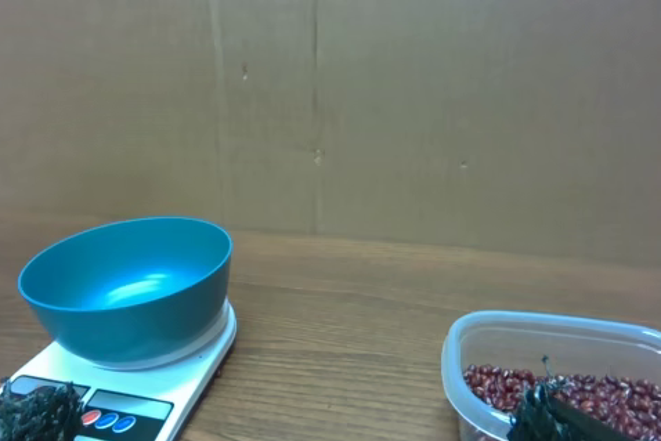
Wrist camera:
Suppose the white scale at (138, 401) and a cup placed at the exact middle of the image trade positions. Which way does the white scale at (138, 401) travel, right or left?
right
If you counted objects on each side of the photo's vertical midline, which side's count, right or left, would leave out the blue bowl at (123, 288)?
right
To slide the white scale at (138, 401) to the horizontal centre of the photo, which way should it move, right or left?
right
